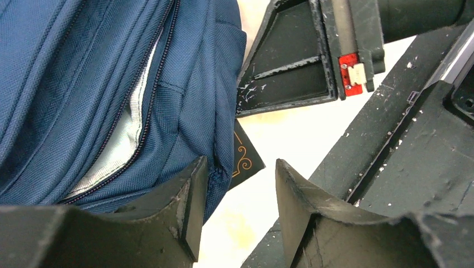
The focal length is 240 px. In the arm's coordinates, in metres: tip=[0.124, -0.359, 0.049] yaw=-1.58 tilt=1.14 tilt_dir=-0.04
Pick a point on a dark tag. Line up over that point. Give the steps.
Dark tag: at (246, 159)
Spot straight below the gripper: (238, 171)
Gap right in the image ≈ 0.005 m
Gap up in the image ≈ 0.009 m
Image right, in the arm's axes = (cos(yaw), sin(yaw)) = (cos(-1.58), sin(-1.58)) = (-0.009, -1.000)
Image up, in the arm's axes = (-sin(yaw), cos(yaw)) = (1.000, -0.009)
Move = gap right × image right + gap up × image up = 0.005 × (-0.009, -1.000) + 0.009 × (1.000, -0.009) = (0.009, -0.005) m
Target = tip + move = (0.124, -0.359) + (0.009, -0.005) = (0.133, -0.364) m
Length of the move = √(0.009² + (-0.005)²) = 0.010 m
Lined up already (within 0.02 m)? 0.010 < 0.02, so yes
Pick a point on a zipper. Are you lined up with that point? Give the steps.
Zipper: at (146, 111)
Spot straight below the gripper: (238, 171)
Gap right in the image ≈ -0.058 m
Gap up in the image ≈ 0.030 m
Image right, in the arm's axes = (cos(yaw), sin(yaw)) = (cos(-1.58), sin(-1.58)) = (-0.009, -1.000)
Image up, in the arm's axes = (-sin(yaw), cos(yaw)) = (1.000, -0.009)
Move = gap right × image right + gap up × image up = -0.058 × (-0.009, -1.000) + 0.030 × (1.000, -0.009) = (0.031, 0.058) m
Target = tip + move = (0.124, -0.359) + (0.031, 0.058) = (0.155, -0.301) m
Length of the move = √(0.031² + 0.058²) = 0.066 m
Lined up (within 0.02 m)? 0.066 ≥ 0.02, so no
